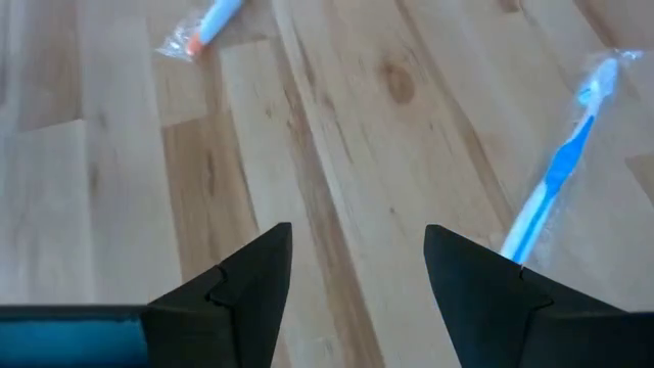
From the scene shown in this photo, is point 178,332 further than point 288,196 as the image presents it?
No

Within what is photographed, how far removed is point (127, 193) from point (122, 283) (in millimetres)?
50

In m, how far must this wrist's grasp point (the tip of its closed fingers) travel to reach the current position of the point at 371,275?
0.073

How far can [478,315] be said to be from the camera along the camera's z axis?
76 mm

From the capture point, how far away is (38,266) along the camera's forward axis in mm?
172

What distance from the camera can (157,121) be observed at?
203 millimetres

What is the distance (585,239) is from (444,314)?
0.147m

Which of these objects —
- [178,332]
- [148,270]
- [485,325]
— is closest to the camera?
[178,332]

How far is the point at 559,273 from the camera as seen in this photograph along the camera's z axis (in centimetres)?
17.9

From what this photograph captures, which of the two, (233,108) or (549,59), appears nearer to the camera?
(233,108)

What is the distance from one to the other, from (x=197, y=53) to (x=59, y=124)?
0.309ft

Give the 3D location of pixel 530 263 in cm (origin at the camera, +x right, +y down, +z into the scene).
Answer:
(11.1, 4.2, 18.0)

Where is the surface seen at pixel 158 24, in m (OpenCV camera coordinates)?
(-0.119, -0.114, 0.228)

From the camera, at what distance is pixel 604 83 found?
21.2cm

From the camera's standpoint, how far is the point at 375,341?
166 millimetres

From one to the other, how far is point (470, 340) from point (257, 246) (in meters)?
0.058

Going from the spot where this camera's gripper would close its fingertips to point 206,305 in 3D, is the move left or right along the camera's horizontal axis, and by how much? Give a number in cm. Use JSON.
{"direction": "left", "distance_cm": 3.2}

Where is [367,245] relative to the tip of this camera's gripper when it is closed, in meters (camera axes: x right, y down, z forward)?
(0.011, 0.013, 0.072)

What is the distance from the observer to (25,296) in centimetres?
16.7

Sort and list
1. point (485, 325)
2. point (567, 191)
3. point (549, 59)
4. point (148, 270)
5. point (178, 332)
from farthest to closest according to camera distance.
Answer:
point (549, 59), point (567, 191), point (148, 270), point (485, 325), point (178, 332)

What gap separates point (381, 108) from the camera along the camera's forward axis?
0.211 meters

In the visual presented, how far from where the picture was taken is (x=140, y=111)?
0.205 meters

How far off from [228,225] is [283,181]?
3.9cm

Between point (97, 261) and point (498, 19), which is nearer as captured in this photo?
point (97, 261)

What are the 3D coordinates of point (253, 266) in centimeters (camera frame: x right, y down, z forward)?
(-1.7, 1.8, 7.5)

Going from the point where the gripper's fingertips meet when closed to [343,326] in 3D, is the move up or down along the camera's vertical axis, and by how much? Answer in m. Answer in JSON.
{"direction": "down", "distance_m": 0.052}

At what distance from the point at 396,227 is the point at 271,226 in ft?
0.230
